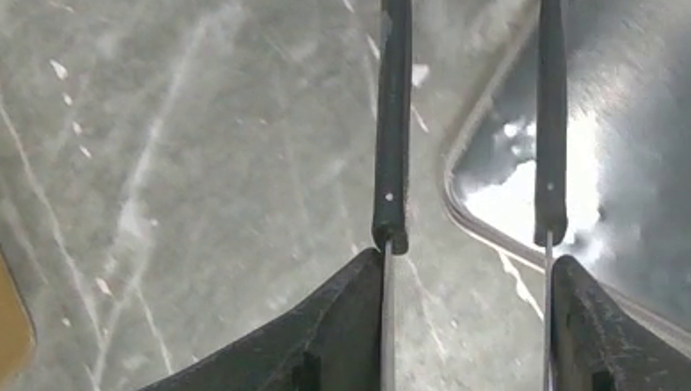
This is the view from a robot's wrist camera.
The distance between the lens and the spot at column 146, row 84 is thirty centimetres.
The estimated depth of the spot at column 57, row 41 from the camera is thirty centimetres.
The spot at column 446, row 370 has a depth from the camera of thirty-two centimetres.
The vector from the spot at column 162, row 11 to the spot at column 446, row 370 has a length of eighteen centimetres.
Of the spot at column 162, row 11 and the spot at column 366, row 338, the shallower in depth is the spot at column 366, row 338.
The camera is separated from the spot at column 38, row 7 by twenty-nine centimetres.
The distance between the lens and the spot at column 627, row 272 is thirty centimetres.
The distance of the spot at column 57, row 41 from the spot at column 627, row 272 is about twenty-three centimetres.
